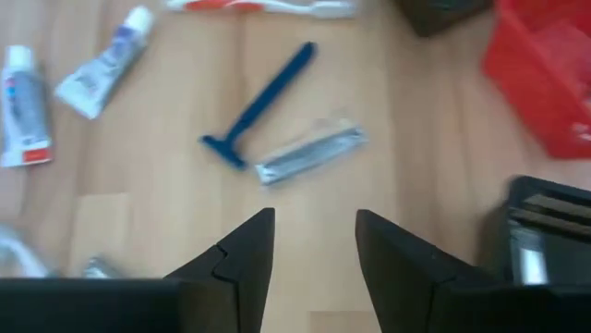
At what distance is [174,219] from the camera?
0.721ft

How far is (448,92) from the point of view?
218 millimetres

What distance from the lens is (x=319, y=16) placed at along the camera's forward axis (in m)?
0.243

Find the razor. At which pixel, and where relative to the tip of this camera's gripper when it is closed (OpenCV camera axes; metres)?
[263, 102], offset (-0.032, -0.067, 0.109)

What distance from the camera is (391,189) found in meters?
0.207

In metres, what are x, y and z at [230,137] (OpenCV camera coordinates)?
(-0.045, -0.023, 0.215)

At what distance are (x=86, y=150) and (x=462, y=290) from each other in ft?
0.907

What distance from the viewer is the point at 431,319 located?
5.9 cm

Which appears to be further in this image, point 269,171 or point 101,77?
point 101,77

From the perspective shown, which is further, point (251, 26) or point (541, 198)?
point (251, 26)

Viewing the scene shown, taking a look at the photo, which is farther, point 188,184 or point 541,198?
point 188,184

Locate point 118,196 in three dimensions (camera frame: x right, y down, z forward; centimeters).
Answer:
(-13.4, 2.1, 22.9)

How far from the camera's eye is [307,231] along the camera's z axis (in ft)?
0.680

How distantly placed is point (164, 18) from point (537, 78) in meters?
0.285

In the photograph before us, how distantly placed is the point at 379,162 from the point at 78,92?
0.247 m

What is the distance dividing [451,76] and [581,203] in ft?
0.376

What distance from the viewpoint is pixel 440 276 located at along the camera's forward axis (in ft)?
0.197

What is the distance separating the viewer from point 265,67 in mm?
240
